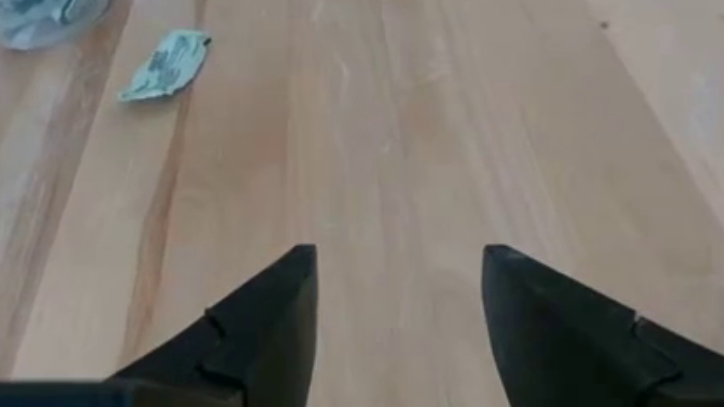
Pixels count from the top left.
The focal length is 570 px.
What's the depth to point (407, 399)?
Maybe 16.5 cm.
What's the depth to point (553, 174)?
Maybe 20.3 cm.
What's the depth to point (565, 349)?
Maybe 7.6 cm.
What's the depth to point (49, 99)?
Maybe 27.4 cm.
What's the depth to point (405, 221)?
Maybe 20.1 cm.
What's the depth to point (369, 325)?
Maybe 18.0 cm.
